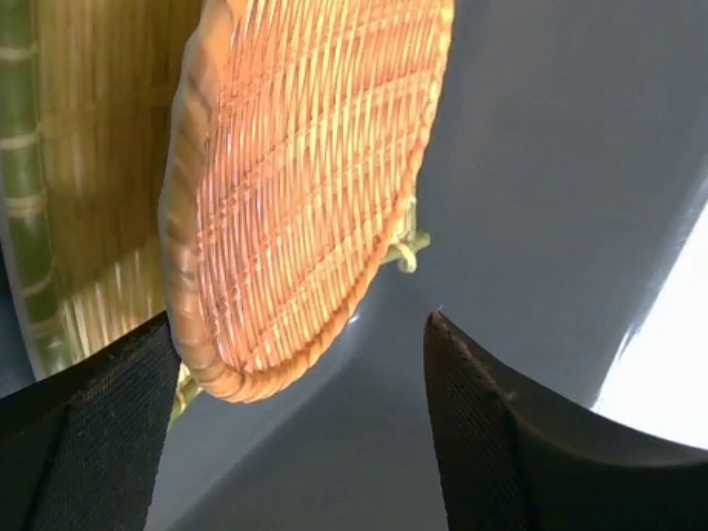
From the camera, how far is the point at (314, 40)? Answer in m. 0.176
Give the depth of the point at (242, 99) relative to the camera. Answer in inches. 6.1
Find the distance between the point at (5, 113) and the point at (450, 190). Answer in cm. 23.0
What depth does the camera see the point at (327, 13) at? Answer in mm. 176
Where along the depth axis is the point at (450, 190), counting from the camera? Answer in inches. 12.1
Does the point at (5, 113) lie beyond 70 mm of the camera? yes
